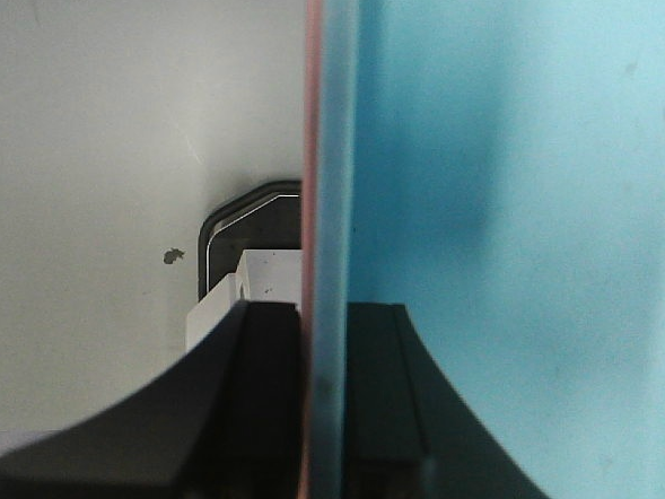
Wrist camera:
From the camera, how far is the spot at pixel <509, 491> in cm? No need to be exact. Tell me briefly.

Maybe 7cm.

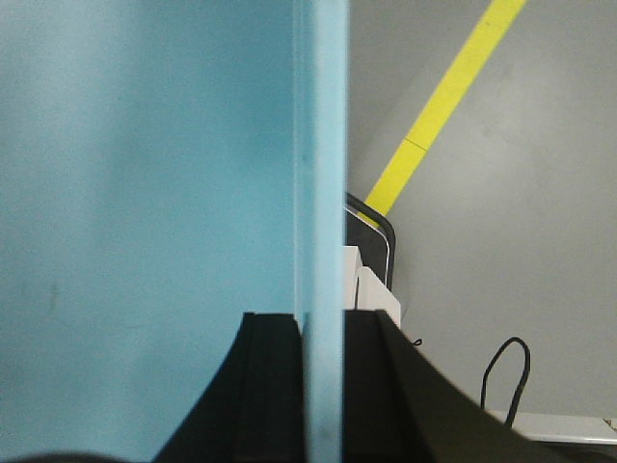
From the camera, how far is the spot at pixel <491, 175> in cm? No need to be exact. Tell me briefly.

Maybe 95cm.

